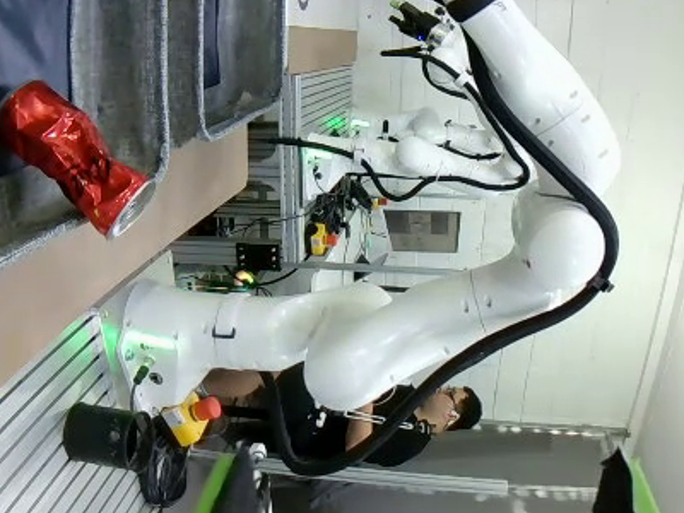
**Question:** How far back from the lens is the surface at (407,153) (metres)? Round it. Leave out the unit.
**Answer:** 2.04

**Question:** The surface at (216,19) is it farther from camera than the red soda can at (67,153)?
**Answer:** Yes

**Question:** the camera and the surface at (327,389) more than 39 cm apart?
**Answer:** Yes

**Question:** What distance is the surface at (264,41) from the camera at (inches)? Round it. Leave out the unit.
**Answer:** 33

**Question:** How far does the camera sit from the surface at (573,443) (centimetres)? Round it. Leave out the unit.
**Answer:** 401

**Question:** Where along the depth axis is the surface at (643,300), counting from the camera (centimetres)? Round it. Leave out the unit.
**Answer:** 375

